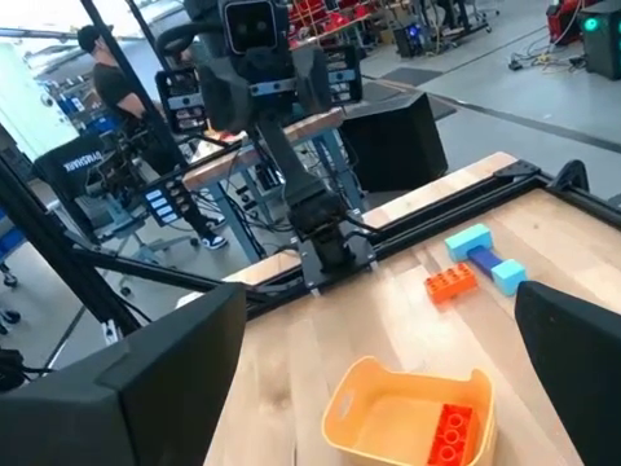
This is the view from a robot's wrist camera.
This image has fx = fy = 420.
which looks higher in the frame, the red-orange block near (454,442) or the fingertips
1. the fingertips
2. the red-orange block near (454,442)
1
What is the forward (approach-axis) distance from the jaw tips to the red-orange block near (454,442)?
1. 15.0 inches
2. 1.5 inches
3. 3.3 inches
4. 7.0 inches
4
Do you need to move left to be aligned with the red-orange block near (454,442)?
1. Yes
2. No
2
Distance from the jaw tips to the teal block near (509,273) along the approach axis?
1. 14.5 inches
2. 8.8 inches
1
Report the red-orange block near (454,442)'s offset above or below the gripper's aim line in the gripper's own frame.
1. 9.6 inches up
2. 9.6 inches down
2
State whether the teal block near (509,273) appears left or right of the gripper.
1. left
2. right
2
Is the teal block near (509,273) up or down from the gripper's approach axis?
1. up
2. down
2
